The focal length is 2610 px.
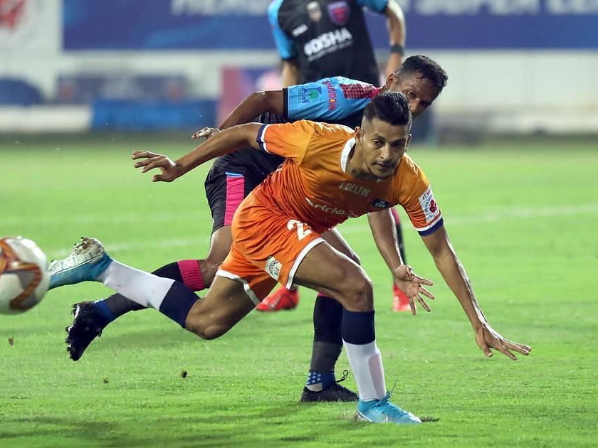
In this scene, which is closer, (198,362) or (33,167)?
(198,362)

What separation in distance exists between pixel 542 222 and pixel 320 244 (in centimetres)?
1718

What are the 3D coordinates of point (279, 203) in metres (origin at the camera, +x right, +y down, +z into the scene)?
(-0.09, -0.09, 11.47)

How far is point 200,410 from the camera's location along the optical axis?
1120cm

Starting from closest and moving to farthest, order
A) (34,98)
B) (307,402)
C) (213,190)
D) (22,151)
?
(307,402) → (213,190) → (22,151) → (34,98)

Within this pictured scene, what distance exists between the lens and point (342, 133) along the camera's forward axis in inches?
436

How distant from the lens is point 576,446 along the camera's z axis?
9.84 metres

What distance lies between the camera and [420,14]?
78724mm

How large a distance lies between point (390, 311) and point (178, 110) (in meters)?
56.4

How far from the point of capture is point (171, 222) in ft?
90.9

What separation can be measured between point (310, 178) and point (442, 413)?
3.78 feet

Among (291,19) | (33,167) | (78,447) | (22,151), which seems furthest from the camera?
(22,151)

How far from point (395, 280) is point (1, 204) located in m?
20.7

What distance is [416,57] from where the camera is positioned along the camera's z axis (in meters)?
12.3

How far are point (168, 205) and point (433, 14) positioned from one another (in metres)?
47.2

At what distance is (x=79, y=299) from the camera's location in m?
17.9

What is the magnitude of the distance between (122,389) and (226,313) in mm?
887

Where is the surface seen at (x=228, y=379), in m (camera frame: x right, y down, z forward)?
(-0.34, 0.75, 12.63)

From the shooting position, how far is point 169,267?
1331cm

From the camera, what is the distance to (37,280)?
11.3 meters

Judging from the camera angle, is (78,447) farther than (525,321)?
No

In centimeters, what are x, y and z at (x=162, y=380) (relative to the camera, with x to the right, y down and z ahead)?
(-66, 76, 1261)
